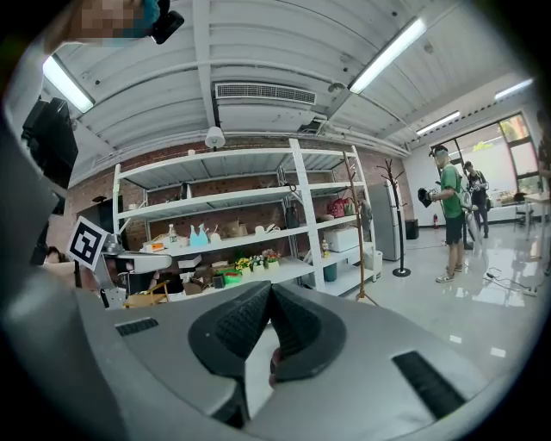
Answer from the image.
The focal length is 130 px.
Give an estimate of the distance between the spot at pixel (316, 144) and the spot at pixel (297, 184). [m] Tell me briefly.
roughly 1.00 meters

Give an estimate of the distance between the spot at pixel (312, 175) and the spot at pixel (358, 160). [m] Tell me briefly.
roughly 0.75 meters

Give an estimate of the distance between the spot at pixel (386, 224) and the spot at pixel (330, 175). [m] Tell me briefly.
roughly 1.40 meters

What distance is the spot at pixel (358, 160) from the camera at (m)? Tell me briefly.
Roughly 1.54 meters.

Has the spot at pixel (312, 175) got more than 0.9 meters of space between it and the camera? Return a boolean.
true

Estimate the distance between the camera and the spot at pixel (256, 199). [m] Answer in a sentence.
The depth is 1.50 meters.

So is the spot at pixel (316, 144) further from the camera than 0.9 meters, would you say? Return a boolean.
true

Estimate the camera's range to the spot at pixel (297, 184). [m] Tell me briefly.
Roughly 1.94 meters from the viewpoint.

